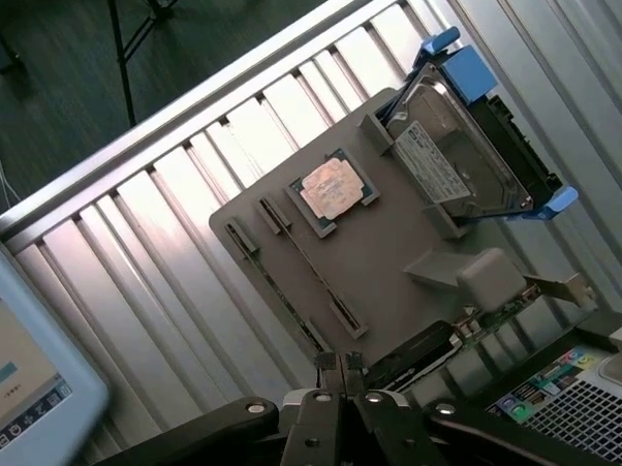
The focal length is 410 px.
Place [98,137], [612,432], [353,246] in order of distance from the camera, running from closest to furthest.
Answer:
[612,432] < [353,246] < [98,137]

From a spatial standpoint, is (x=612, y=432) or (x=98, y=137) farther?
(x=98, y=137)

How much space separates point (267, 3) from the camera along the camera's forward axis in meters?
1.17

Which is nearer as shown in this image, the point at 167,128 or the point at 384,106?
the point at 384,106

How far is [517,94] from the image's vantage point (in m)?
0.38

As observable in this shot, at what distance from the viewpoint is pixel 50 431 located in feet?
1.07

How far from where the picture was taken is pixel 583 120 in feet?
1.24

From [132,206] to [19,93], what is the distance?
1137mm

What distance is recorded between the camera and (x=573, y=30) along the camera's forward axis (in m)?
0.38

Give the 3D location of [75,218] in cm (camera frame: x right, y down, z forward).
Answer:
(-21.5, -1.3, 36.9)

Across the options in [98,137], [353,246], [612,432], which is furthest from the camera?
[98,137]

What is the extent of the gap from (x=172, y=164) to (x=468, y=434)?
0.34m

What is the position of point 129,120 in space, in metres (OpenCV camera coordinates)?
(-0.514, -0.320, 1.151)

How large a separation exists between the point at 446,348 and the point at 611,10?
354mm

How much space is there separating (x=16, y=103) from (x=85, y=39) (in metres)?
0.28

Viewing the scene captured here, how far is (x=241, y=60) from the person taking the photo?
1.215 ft

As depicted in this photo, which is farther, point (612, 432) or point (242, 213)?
point (242, 213)

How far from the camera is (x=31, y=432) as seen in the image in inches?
12.87

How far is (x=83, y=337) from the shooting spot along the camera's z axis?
365 millimetres

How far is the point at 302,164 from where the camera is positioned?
14.18 inches

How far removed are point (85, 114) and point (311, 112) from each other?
106.2 centimetres

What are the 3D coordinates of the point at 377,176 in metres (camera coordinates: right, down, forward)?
(0.059, -0.050, 0.360)

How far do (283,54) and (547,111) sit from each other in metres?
0.25
